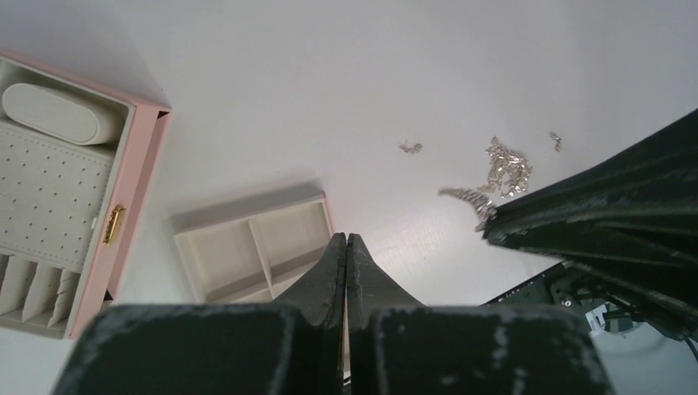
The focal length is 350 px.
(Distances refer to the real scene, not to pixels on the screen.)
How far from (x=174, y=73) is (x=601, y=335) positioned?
65.6cm

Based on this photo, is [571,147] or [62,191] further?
[571,147]

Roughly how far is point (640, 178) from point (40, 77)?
0.395 meters

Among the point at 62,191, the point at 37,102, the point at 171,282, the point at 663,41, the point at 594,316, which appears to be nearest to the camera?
the point at 37,102

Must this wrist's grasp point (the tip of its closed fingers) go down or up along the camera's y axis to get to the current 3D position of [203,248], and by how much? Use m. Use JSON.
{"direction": "down", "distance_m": 0.039}

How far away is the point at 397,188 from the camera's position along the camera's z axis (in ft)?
1.396

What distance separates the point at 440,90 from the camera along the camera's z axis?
16.19 inches

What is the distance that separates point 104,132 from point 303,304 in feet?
1.009

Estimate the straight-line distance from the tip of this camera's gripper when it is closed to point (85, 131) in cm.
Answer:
26.9

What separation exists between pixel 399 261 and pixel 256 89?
263 millimetres

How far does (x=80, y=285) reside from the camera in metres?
0.310

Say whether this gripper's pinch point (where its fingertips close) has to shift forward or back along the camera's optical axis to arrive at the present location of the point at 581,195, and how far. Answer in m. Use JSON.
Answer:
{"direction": "back", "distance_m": 0.034}

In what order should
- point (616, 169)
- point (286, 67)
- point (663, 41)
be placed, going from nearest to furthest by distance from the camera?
1. point (616, 169)
2. point (286, 67)
3. point (663, 41)

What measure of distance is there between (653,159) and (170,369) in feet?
0.432

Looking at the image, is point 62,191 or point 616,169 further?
point 62,191

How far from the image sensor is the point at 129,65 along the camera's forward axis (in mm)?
360

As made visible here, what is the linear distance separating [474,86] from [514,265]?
0.238 metres

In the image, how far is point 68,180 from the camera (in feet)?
0.991

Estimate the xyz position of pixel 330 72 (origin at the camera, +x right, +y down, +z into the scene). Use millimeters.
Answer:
(-23, -139, 390)

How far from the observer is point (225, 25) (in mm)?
366

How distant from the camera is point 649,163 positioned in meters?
0.105

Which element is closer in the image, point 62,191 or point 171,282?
point 62,191

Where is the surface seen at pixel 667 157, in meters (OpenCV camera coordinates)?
(0.092, -0.012, 0.102)

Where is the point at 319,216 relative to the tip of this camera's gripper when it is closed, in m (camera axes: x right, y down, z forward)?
(-0.035, 0.002, 0.264)

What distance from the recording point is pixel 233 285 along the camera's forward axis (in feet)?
1.355

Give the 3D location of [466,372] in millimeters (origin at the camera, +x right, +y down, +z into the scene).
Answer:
(10, 15, 30)

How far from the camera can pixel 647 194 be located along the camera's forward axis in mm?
101
